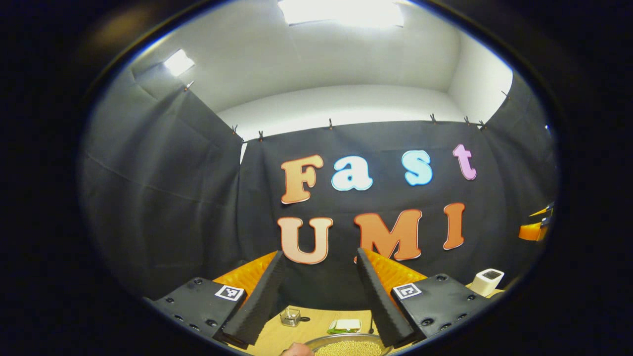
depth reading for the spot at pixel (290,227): 645 millimeters
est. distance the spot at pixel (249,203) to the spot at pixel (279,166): 252 millimeters
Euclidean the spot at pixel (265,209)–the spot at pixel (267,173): 201 millimeters
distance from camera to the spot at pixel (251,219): 705 millimeters
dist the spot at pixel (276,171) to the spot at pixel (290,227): 306 millimeters
